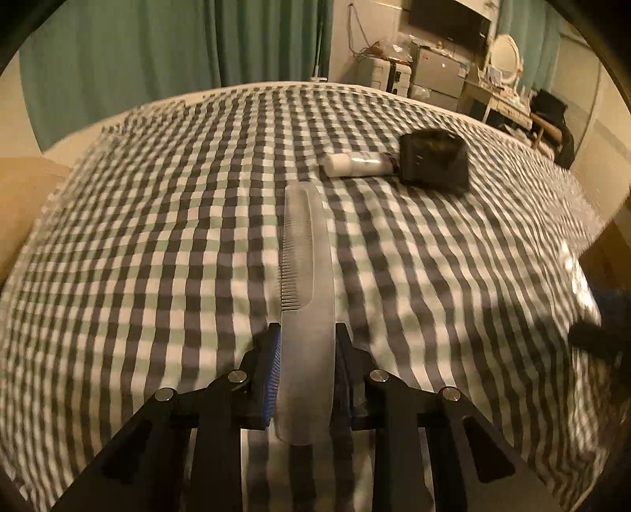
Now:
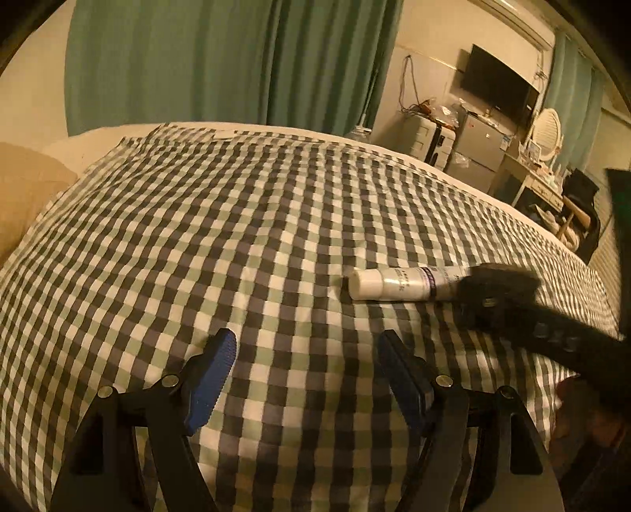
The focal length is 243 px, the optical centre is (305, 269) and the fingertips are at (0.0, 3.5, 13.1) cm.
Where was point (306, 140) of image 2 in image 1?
[267, 88]
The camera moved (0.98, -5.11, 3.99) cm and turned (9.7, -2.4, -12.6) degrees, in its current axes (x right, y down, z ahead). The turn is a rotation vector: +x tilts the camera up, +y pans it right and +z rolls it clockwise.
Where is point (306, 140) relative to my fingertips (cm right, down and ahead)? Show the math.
Same point in image 1: (267, 88)
Lens distortion: too large to triangulate
Depth ~ 29.3 cm
Right of the camera ~ 0.1 cm
Down from the camera ~ -17.4 cm
Offset = (right, down, depth) - fingertips = (0.1, -17.4, 29.3) - (0.0, 3.5, 13.1) = (0.1, -20.9, 16.2) cm
Between the fingers? no
